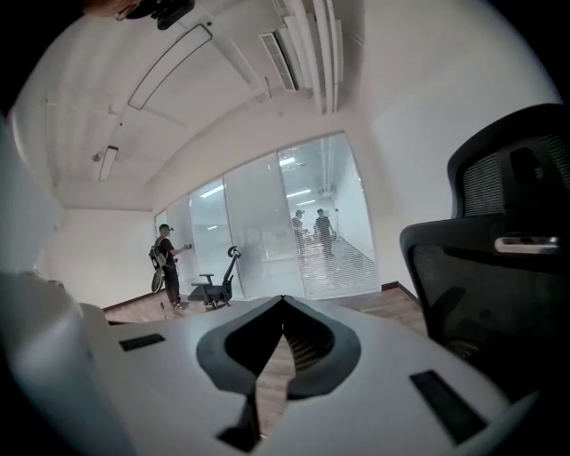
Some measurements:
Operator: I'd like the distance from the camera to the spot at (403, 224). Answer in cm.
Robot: 127.2 cm
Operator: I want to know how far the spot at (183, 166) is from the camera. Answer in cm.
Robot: 269.2 cm
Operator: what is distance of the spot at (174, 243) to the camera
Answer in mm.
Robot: 2863 mm
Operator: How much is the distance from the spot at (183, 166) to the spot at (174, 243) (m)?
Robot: 1.972 m
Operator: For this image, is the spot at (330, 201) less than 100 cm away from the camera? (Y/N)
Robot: N
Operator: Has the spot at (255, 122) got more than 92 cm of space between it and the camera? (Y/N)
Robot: Y
